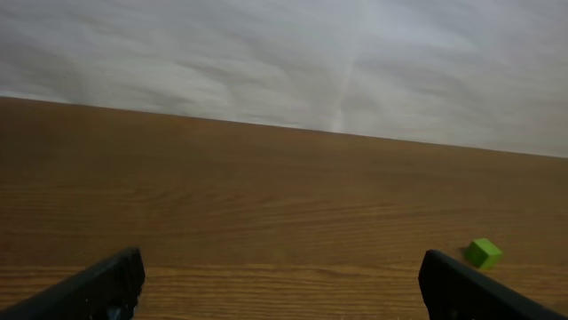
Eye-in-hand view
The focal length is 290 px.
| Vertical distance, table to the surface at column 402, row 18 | 259 mm. |
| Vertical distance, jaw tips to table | 176 mm. |
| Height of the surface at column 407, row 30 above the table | 241 mm. |
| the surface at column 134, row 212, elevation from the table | 0 mm. |
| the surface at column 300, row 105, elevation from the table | 53 mm. |
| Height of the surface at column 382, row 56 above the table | 183 mm. |
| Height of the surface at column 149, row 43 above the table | 136 mm. |
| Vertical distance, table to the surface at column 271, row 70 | 120 mm. |
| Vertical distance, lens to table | 254 mm. |
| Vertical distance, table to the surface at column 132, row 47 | 123 mm. |
